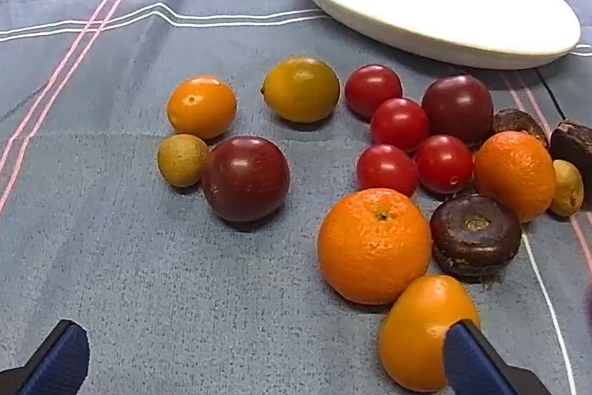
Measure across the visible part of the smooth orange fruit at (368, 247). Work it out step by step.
Physical span ≈ 4.5 cm
Edges: (329, 283), (416, 206)
Span in pixels = sqrt((416 - 329)^2 + (283 - 206)^2) = 116 px
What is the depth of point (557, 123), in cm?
23.7
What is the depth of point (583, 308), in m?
0.159
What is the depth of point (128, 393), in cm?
14.9
